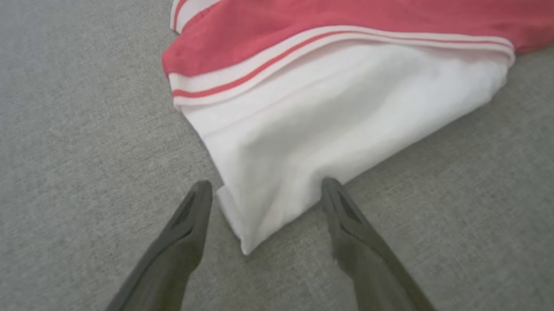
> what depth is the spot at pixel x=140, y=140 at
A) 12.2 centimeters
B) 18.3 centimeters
A
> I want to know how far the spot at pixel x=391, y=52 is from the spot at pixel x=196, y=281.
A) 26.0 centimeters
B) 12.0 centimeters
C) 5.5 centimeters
B
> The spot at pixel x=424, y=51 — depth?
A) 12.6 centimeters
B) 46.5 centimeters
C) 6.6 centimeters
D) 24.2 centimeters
A
